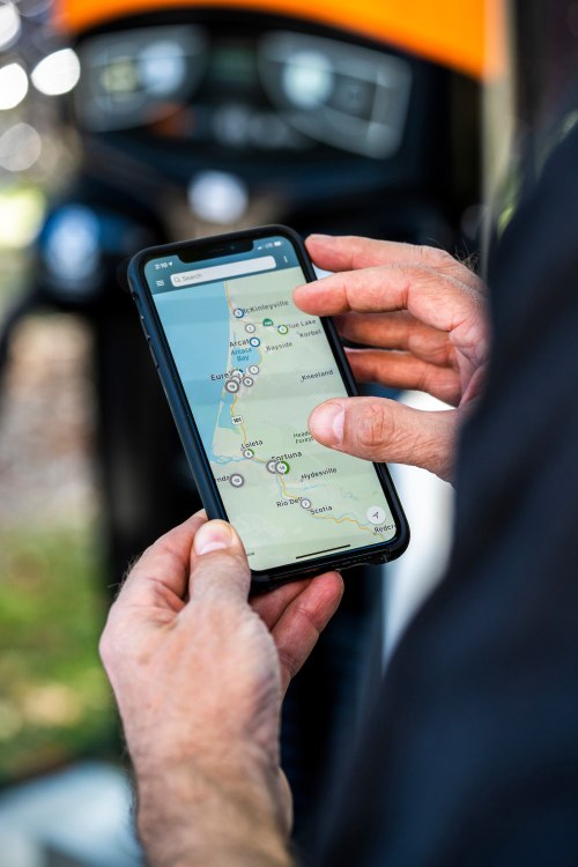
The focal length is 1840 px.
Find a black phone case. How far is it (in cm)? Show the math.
Pixel: (191, 427)
Opposite edges: (163, 246), (340, 569)
Apparent size = √((340 - 163)² + (569 - 246)²) = 368 px
True size ≈ 14.7 cm
Depth = focal length × true size / apparent size = 1840 × 14.7 / 368 = 73.5 cm
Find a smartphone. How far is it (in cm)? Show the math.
Pixel: (260, 402)
Opposite edges: (191, 243), (333, 565)
Apparent size = √((333 - 191)² + (565 - 243)²) = 352 px
True size ≈ 14.2 cm
Depth = focal length × true size / apparent size = 1840 × 14.2 / 352 = 74.2 cm
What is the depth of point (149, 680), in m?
0.668
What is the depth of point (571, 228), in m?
0.539
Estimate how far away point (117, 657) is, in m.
0.688
